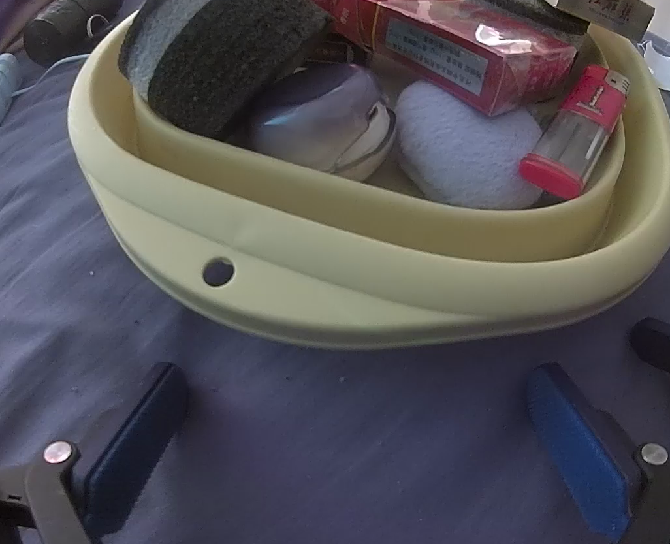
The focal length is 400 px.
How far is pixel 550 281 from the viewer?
85 millimetres

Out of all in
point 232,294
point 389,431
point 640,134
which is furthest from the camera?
point 640,134

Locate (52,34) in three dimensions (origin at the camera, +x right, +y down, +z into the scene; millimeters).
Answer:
(-171, -136, 162)

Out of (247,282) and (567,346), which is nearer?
(247,282)

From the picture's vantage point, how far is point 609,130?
120 millimetres

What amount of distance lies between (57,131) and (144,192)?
12.0 cm

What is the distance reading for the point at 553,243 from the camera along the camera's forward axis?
107 mm

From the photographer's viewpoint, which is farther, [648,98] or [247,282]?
[648,98]

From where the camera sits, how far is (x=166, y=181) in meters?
0.094

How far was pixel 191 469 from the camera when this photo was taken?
0.103 m

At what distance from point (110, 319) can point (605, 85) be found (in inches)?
8.44

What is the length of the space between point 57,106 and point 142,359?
0.498ft

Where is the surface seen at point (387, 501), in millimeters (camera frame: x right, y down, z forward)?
(14, 64, 99)

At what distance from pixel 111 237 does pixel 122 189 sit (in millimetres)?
51

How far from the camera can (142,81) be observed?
10.8cm

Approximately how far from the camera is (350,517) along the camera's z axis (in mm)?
97

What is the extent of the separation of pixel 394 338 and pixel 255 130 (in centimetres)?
7.6

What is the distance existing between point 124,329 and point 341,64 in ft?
0.387

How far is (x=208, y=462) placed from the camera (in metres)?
0.104

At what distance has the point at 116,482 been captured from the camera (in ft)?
0.225

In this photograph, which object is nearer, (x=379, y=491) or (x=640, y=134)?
(x=379, y=491)

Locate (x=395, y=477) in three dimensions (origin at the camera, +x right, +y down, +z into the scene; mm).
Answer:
(16, 58, 102)

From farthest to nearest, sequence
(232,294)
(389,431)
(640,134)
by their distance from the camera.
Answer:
(640,134) > (389,431) > (232,294)
